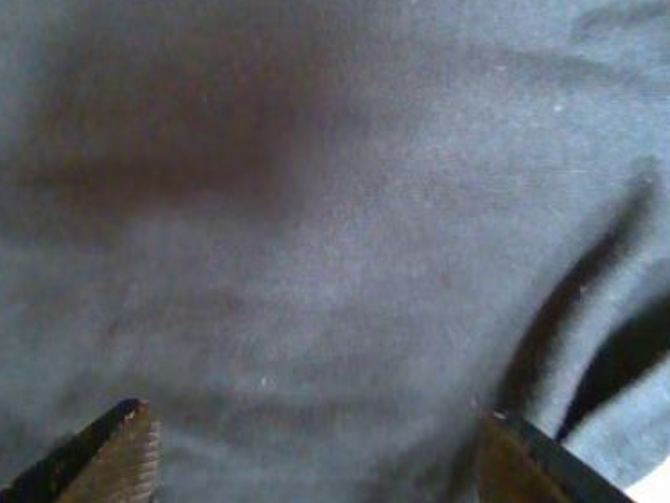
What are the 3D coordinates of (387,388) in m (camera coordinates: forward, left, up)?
(0.143, -0.013, -0.033)

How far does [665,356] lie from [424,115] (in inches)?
3.37

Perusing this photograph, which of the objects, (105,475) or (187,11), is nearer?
(105,475)

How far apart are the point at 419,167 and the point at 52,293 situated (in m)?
0.085

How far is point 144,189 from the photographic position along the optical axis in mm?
122

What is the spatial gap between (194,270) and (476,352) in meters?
0.069

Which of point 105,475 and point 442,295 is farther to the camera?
point 442,295

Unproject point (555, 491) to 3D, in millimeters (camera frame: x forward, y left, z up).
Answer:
(70, -26, -28)

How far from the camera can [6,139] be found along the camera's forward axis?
11.7cm

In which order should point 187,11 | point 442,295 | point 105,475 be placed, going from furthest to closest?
point 442,295 → point 187,11 → point 105,475

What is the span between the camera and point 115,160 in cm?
12.0

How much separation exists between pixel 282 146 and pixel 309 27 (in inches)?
0.95

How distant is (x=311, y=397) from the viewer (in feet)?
0.468

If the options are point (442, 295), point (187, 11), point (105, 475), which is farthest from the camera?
point (442, 295)

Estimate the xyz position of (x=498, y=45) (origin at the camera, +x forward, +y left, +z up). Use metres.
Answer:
(0.117, -0.033, 0.042)

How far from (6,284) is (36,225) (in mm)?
16

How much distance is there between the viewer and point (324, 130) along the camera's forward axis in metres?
0.120

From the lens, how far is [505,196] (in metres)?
0.128

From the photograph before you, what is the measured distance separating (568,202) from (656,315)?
0.124ft

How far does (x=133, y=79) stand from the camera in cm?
11.4

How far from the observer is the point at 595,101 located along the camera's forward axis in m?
0.122

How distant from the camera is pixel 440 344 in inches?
5.51

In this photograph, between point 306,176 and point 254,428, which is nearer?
point 306,176
